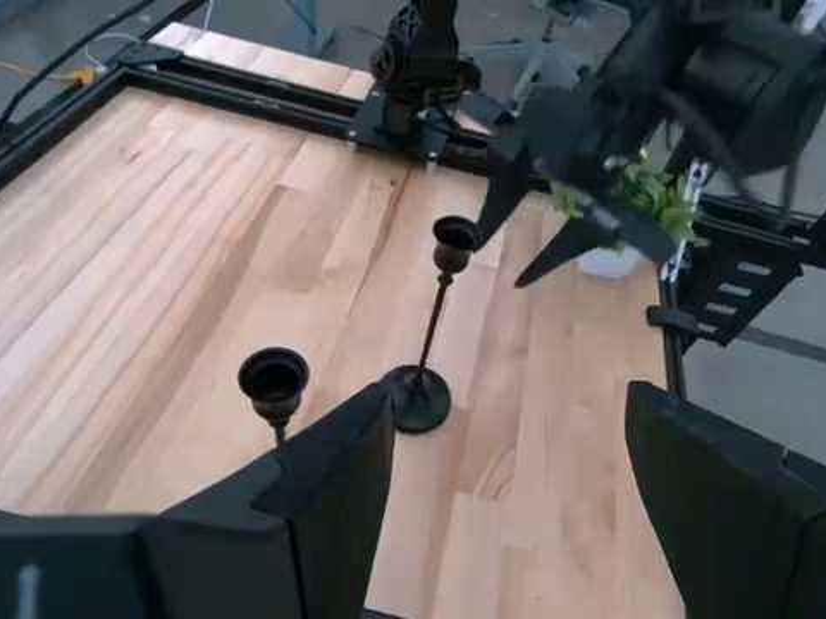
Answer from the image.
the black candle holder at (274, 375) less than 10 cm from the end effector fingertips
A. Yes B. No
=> B. No
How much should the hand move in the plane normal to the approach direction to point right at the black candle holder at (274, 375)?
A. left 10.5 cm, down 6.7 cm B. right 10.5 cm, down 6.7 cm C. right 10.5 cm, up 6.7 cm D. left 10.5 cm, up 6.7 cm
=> A. left 10.5 cm, down 6.7 cm
